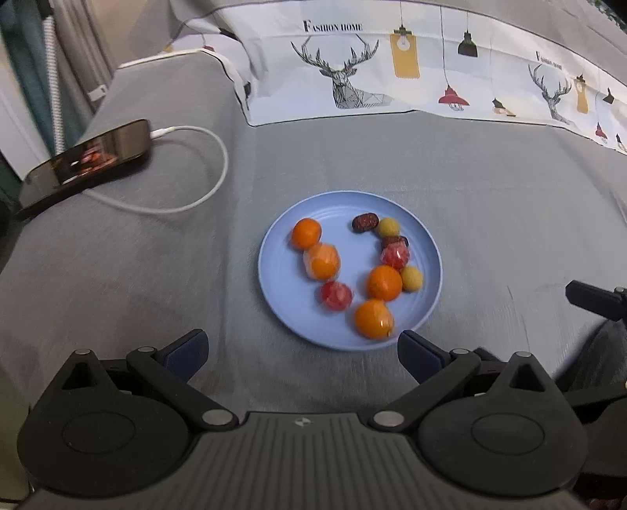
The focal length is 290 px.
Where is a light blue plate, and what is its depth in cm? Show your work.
Pixel: (282, 251)
Endpoints: (259, 251), (440, 290)
Apparent size = √((440 - 259)² + (290 - 251)²) = 185 px
Actual size ≈ 19.8 cm
Depth = focal length · actual size / apparent size = 290 · 19.8 / 185 = 31.0 cm
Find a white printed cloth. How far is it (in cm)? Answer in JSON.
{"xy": [412, 70], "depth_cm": 51.0}
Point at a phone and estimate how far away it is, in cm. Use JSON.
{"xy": [84, 161], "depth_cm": 20.3}
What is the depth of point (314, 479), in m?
0.042
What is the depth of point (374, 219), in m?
0.336
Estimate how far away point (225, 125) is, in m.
0.359
